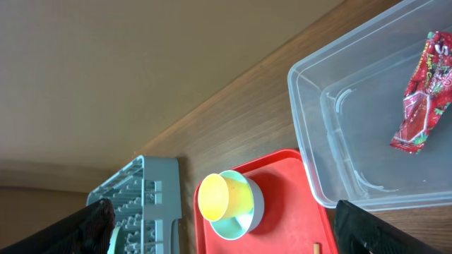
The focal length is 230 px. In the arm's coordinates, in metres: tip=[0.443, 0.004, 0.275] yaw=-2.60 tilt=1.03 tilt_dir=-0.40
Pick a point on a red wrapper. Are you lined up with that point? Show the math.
Red wrapper: pixel (427, 99)
Spot straight below the gripper: (382, 207)
Offset right in the image ≈ 0.070 m
Offset up in the image ≈ 0.114 m
Image right, in the arm's axes = (cos(yaw), sin(yaw)) = (cos(-2.60), sin(-2.60)) = (-0.857, -0.516)
Image up, in the arm's axes = (-sin(yaw), cos(yaw)) = (0.516, -0.857)
Move = offset right * image right + offset up * image up = 0.070 * (-0.857, -0.516) + 0.114 * (0.516, -0.857) = (-0.001, -0.134) m
Target = tip + move = (0.443, 0.004) + (-0.001, -0.134) = (0.442, -0.130) m
Length of the move = sqrt((-0.001)^2 + (-0.134)^2) = 0.134 m
Lined up (within 0.02 m)? 0.134 >= 0.02, so no
